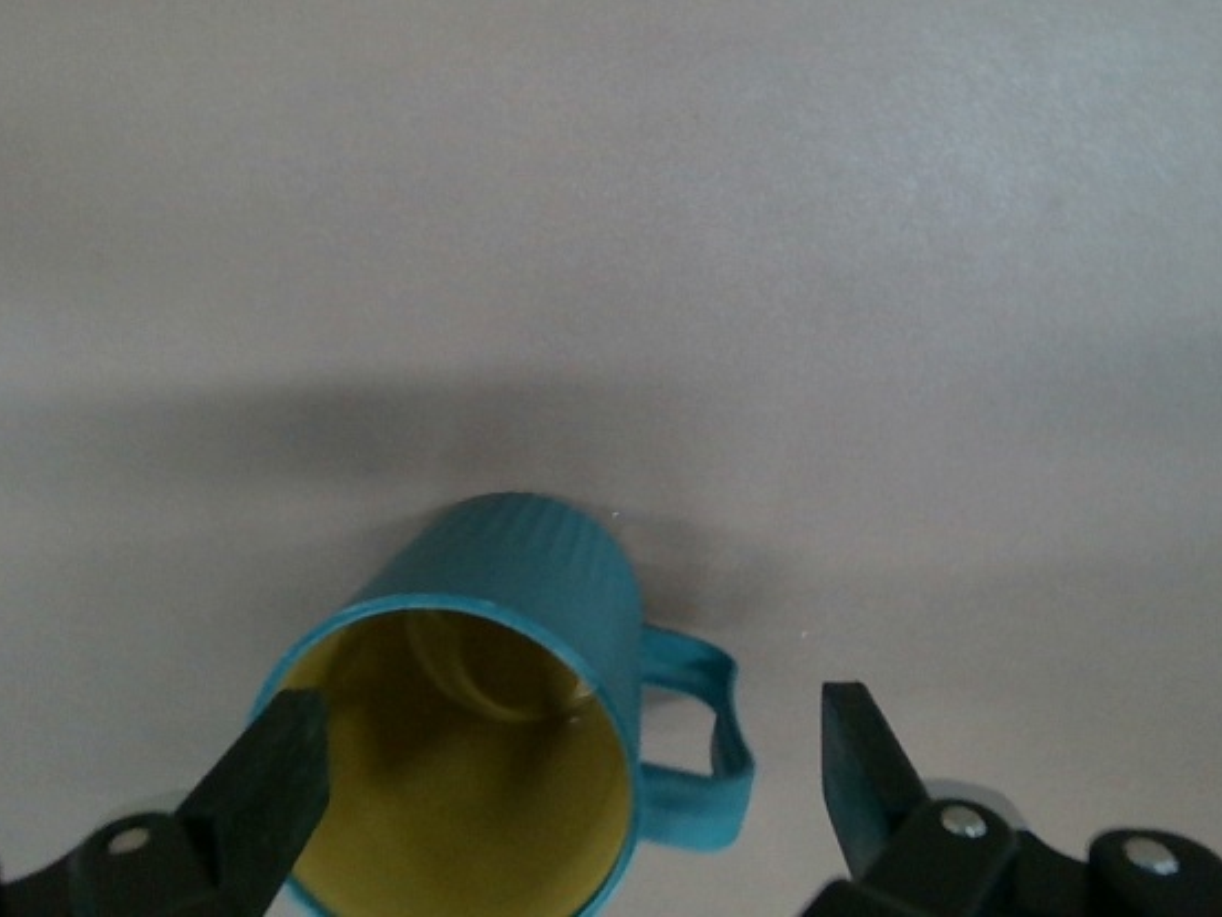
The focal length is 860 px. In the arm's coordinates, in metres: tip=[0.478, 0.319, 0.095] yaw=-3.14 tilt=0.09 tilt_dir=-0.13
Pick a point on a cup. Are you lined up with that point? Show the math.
Cup: at (480, 675)
Where the gripper would land: (596, 629)
Error right in the image ≈ -0.040 m
Error up in the image ≈ -0.032 m
Image right, in the arm's axes = (cos(yaw), sin(yaw)) = (cos(-3.14), sin(-3.14)) = (-1.000, -0.002)
Image up, in the arm's axes = (-sin(yaw), cos(yaw)) = (0.002, -1.000)
Move = error right * image right + error up * image up = -0.040 * (-1.000, -0.002) + (-0.032) * (0.002, -1.000) = (0.040, 0.032) m
Target = tip + move = (0.478, 0.319) + (0.040, 0.032) = (0.518, 0.351) m
Length of the move = sqrt(0.040^2 + 0.032^2) = 0.051 m
Lined up (within 0.02 m)? 0.051 >= 0.02, so no
